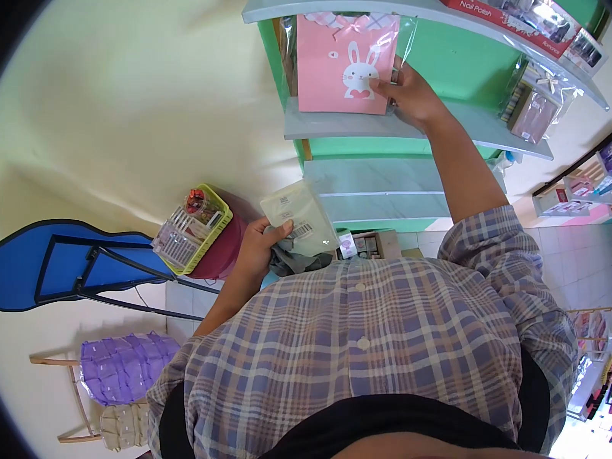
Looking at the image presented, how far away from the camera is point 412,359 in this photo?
0.157 metres

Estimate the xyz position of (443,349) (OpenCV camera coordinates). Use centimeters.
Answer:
(11.0, 9.8, 14.8)

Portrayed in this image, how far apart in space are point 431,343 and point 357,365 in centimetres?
6.5

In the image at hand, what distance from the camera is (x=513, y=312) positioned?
0.499 ft

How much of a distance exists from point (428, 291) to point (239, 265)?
0.296 m

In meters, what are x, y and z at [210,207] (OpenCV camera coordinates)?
(-0.312, -0.072, 0.721)

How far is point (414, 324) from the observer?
18.6 cm

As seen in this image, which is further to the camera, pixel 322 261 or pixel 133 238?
pixel 133 238

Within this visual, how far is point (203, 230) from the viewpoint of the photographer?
73.2 cm

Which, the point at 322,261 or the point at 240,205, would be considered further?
the point at 240,205

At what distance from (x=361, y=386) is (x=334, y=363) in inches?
1.51

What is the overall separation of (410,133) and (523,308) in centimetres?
31.5

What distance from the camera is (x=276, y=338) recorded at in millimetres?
206

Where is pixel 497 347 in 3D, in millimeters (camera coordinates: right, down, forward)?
(140, 87, 114)

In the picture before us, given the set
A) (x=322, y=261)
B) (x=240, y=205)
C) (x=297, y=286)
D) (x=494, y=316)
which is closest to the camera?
(x=494, y=316)

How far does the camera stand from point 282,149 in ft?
1.978

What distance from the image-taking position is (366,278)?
27.0cm

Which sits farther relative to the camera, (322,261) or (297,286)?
(322,261)

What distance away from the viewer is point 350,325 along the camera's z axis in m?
0.209

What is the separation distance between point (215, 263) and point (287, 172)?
1.208ft

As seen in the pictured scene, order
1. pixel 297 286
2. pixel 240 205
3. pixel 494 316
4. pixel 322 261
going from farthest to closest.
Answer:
1. pixel 240 205
2. pixel 322 261
3. pixel 297 286
4. pixel 494 316

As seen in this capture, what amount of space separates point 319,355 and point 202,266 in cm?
65.7

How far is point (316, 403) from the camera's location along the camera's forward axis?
148 mm
